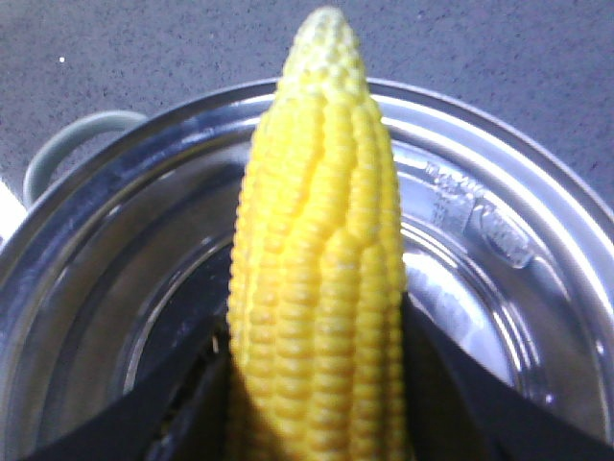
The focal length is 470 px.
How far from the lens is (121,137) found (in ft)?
0.649

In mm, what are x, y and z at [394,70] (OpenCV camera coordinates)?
(73, -119, 379)

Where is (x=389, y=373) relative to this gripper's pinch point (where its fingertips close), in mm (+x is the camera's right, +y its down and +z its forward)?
(15, 0, -18)

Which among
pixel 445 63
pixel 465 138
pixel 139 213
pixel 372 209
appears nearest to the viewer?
pixel 372 209

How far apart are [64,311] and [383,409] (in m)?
0.150

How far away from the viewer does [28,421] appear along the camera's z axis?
18.2cm

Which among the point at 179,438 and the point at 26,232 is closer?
the point at 179,438

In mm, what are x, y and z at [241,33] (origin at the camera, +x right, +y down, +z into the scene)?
(-55, -164, 419)

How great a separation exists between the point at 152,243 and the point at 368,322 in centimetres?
14.4

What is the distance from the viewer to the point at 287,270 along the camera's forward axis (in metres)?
0.097

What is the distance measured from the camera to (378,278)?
0.335ft

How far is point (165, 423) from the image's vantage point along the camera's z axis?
0.236ft

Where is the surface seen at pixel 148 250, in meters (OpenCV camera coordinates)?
(-0.071, 0.014, 0.215)

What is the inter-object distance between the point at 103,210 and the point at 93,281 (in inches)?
1.21

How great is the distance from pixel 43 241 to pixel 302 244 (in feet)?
0.447

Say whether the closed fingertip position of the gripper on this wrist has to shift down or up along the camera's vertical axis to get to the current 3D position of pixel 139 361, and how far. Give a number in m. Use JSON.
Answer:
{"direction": "down", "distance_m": 0.033}

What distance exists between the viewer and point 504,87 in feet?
1.176

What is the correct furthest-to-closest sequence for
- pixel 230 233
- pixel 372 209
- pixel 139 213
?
1. pixel 230 233
2. pixel 139 213
3. pixel 372 209

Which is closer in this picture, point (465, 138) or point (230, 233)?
point (465, 138)

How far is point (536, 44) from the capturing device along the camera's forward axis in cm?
37.5

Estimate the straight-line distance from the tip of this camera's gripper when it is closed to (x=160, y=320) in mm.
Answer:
128

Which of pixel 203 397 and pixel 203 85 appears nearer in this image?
pixel 203 397

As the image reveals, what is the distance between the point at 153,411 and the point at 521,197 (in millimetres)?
148

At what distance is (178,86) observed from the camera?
1.301 feet

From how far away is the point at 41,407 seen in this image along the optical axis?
0.187 metres

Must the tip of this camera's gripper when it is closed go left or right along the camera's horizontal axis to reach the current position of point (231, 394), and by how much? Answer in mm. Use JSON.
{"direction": "left", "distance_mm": 18}

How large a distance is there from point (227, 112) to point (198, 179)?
0.109ft
